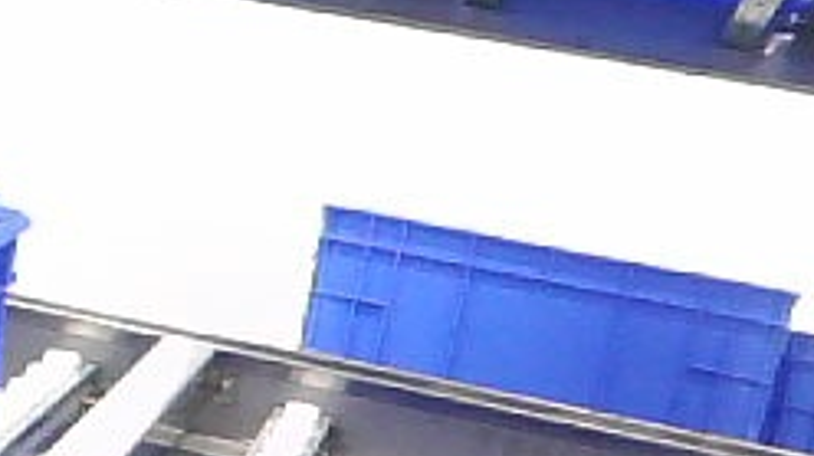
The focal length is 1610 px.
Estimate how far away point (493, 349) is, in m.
1.503
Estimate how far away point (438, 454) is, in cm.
115.3
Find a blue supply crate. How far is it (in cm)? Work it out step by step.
Location: (425, 296)
Edge pixels: (316, 280), (777, 367)
Apparent span = sqrt((777 - 316)^2 + (367 - 280)^2) = 469 px
Physical span: about 42.5 cm
Depth = focal length * physical span / apparent span = 1610 * 42.5 / 469 = 145.9 cm
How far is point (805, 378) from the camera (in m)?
1.747
